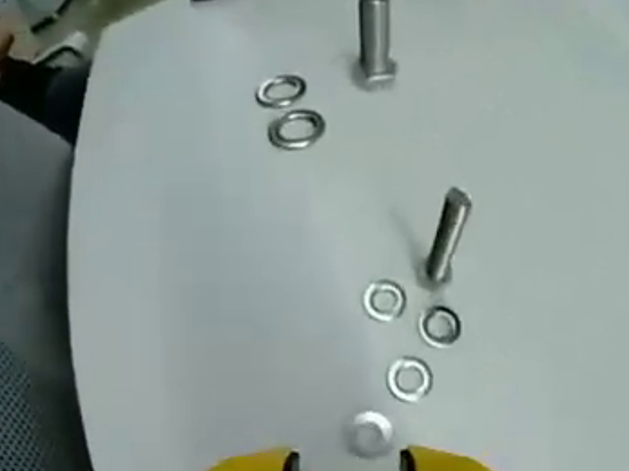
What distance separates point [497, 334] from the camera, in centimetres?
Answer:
15.3
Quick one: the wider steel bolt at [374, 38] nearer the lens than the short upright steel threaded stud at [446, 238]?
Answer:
no
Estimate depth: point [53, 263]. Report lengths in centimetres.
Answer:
21.9
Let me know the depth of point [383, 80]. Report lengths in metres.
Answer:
0.253
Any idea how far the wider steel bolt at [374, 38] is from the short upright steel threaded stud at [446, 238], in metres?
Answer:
0.154
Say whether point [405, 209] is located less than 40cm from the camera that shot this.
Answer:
yes
